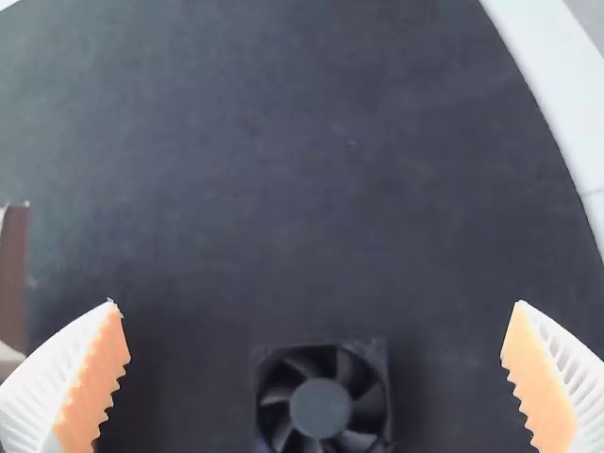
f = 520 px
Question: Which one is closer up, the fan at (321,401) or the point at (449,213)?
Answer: I'd say the fan at (321,401).

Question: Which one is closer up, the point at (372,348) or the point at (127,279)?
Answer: I'd say the point at (372,348).

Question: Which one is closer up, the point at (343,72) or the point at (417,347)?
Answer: I'd say the point at (417,347).

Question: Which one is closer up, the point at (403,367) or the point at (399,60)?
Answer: I'd say the point at (403,367).

